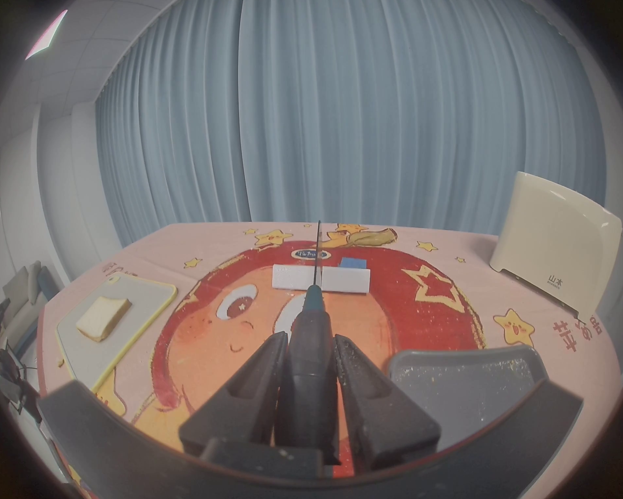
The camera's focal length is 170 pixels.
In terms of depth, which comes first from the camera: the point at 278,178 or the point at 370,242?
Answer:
The point at 370,242
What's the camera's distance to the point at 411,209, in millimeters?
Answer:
Roughly 776 millimetres
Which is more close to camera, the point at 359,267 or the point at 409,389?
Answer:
The point at 409,389
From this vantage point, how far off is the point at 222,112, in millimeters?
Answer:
Roughly 731 millimetres
